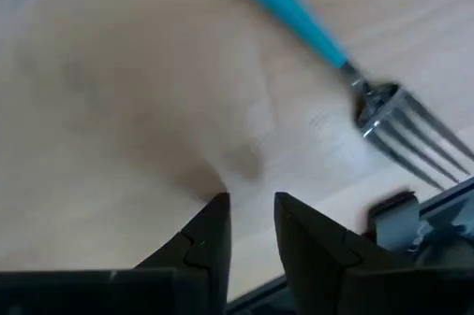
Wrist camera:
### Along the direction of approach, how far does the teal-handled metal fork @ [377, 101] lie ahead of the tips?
1.5 cm

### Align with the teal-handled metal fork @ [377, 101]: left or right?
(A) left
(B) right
B

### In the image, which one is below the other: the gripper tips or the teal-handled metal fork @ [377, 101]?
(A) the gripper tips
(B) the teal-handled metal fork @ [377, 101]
A

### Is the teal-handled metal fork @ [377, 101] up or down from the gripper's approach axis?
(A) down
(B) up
B

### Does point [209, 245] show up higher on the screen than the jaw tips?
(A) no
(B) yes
A

